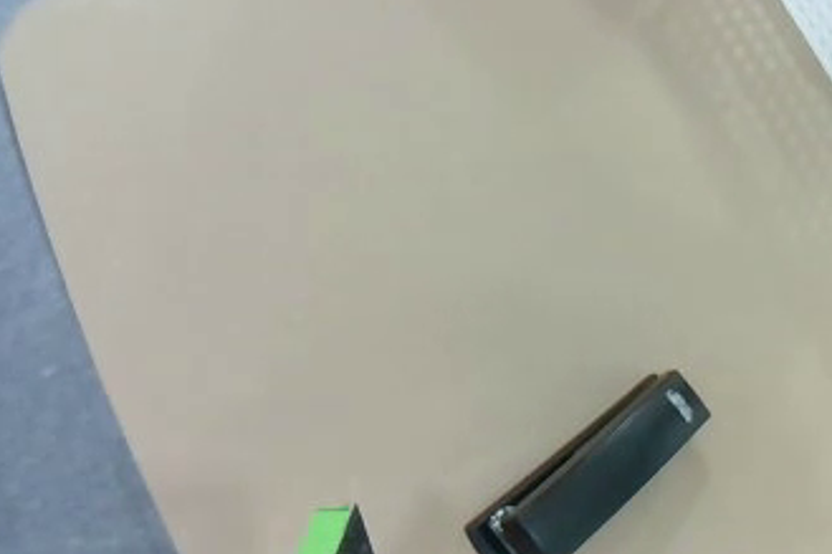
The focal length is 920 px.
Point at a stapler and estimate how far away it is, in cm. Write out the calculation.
Pixel: (587, 474)
Endpoints: (565, 446), (616, 509)
Size in the image = sqrt((616 - 565)^2 + (509 - 446)^2) = 81 px
Actual size: about 3.5 cm
Depth = focal length * actual size / size in the image = 920 * 3.5 / 81 = 39.8 cm
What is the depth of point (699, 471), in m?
0.441
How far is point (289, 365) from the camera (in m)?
0.406
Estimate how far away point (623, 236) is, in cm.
46.8
